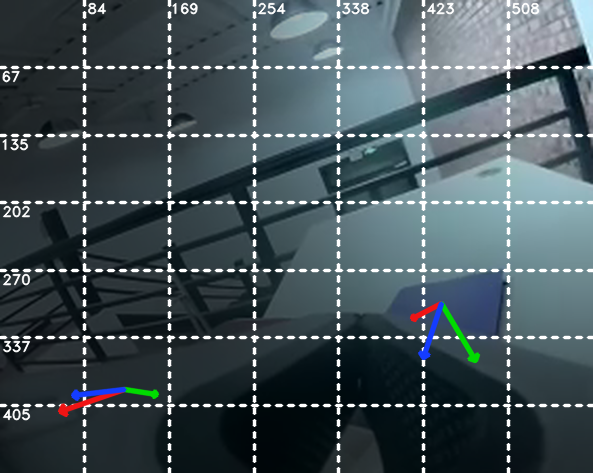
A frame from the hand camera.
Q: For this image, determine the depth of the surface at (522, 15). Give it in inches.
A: The surface at (522, 15) sits 44.1 in from the camera.
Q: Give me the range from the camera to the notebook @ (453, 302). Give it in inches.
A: In this image, the depth of the notebook @ (453, 302) is roughly 13.8 in.
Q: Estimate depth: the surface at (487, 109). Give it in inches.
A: From the viewpoint of this photo, the surface at (487, 109) is 86.3 in away.
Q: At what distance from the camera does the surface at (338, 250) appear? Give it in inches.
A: The distance from the camera to the surface at (338, 250) is 27.2 in.
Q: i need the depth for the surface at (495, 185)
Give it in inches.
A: The image puts the surface at (495, 185) at a depth of 24.1 in.
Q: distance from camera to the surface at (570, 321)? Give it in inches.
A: The camera sees the surface at (570, 321) at a depth of 9.6 in.
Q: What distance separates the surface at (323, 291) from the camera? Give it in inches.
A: In camera coordinates, the surface at (323, 291) has a depth of 21.5 in.
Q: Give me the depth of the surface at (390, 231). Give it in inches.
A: The camera's distance to the surface at (390, 231) comes out to 26.0 in.
